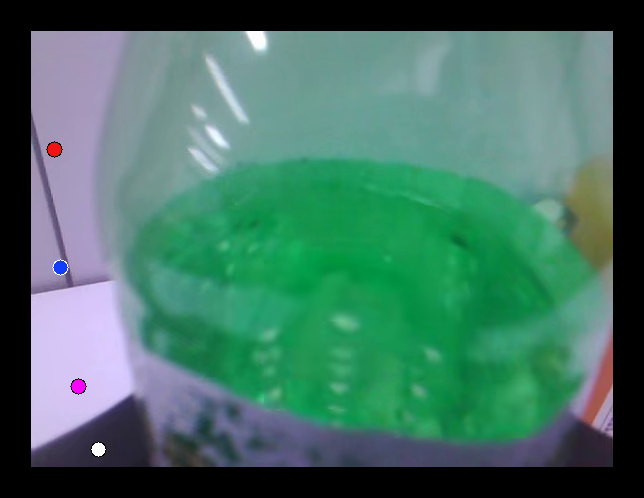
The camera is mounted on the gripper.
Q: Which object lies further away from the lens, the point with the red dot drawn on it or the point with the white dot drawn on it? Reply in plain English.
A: Ranking the point with the red dot drawn on it and the point with the white dot drawn on it by depth, the farther comes out as the point with the red dot drawn on it.
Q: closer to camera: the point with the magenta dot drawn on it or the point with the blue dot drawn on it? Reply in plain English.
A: From the camera's viewpoint, the closer of the point with the magenta dot drawn on it and the point with the blue dot drawn on it is the point with the magenta dot drawn on it.
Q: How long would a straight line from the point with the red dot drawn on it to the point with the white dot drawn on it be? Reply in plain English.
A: The vector from the point with the red dot drawn on it to the point with the white dot drawn on it has a length of 0.228 meters.
